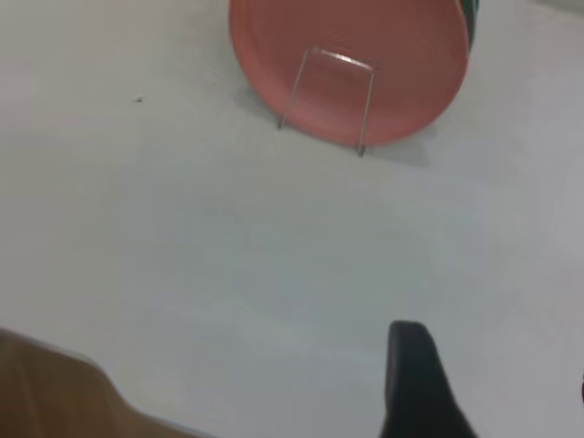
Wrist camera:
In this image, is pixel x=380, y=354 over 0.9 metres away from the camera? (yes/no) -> no
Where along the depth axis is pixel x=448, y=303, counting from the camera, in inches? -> I'd say 19 inches.
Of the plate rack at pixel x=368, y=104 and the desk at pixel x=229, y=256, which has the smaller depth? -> The desk, I think.
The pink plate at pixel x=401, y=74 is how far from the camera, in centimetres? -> Maybe 52 centimetres.
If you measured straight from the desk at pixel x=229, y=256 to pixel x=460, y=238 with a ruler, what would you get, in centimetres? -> Best guess: 21 centimetres.
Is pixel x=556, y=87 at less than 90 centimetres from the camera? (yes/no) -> yes
